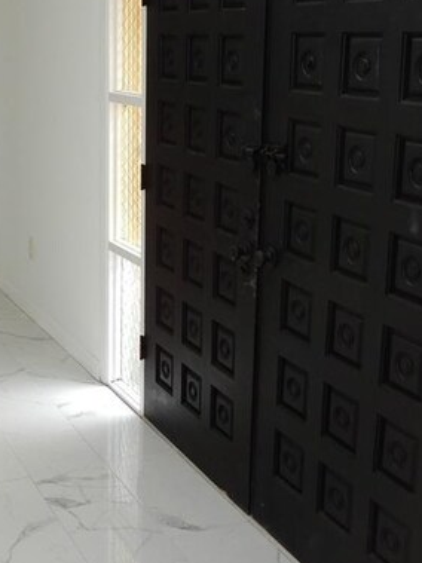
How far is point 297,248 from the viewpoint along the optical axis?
2.75 meters

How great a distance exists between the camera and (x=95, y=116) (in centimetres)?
404

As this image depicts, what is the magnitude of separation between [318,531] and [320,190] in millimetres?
1043

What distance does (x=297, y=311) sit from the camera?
9.13ft

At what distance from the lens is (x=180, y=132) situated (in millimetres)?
3342

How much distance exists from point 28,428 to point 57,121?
5.34ft

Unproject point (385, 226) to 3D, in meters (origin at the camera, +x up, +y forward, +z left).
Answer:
(0.14, 2.36, -0.45)

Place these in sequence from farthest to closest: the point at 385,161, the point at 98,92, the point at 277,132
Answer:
the point at 98,92
the point at 277,132
the point at 385,161

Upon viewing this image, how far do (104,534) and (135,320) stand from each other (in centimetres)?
120

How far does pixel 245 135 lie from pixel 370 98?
2.11 feet

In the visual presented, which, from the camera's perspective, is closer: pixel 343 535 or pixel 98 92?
pixel 343 535

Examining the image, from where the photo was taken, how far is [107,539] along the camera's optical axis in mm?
3009

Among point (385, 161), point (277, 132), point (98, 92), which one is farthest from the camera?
point (98, 92)

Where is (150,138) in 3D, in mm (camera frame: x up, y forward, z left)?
(573, 3554, 242)

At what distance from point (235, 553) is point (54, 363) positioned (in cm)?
187

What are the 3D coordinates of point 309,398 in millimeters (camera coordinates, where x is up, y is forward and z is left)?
(-353, 2766, -296)

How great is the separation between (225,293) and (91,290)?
4.39ft

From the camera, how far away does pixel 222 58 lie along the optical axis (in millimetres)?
3020

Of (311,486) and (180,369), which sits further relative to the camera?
(180,369)

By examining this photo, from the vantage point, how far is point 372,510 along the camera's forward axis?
101 inches

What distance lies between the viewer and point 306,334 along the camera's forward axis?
2747 millimetres

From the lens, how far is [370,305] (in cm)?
245

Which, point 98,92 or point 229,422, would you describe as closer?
point 229,422
